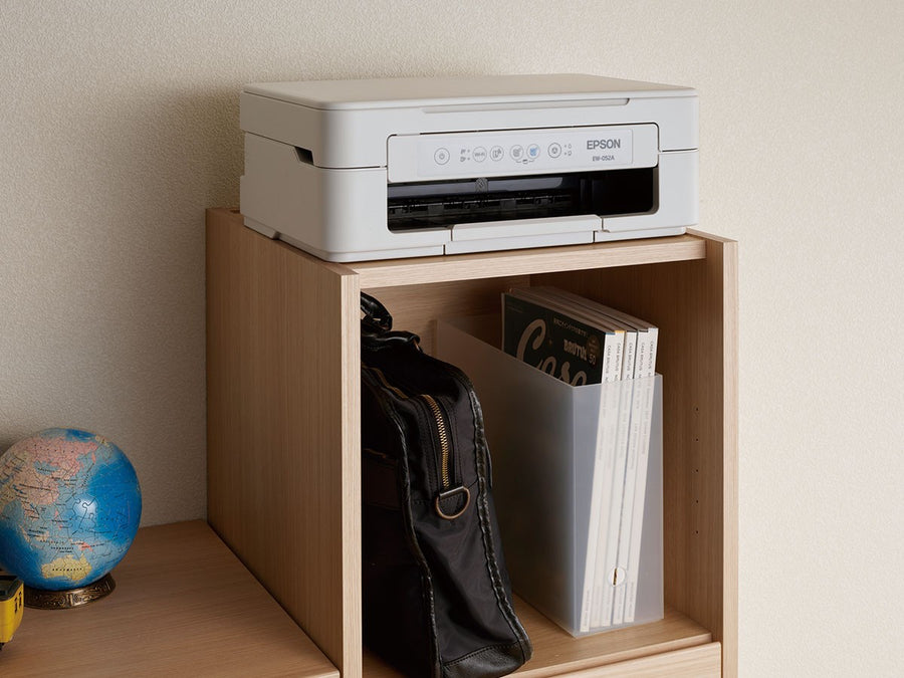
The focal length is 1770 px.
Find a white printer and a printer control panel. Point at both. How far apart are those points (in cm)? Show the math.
White printer: pixel (466, 163), depth: about 170.2 cm
Printer control panel: pixel (519, 152), depth: about 171.9 cm
Gap in the image plane: about 5.3 cm
Depth gap = 171.9 - 170.2 = 1.7 cm
Total distance = sqrt(gap in the image plane^2 + depth gap^2) = sqrt(5.3^2 + 1.7^2) = 5.6 cm
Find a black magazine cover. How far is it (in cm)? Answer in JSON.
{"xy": [552, 342], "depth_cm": 190.5}
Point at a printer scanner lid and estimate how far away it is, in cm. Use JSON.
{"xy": [461, 89], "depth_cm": 177.2}
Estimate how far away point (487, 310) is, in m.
2.09
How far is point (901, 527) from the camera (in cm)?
250.6
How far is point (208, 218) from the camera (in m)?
1.97
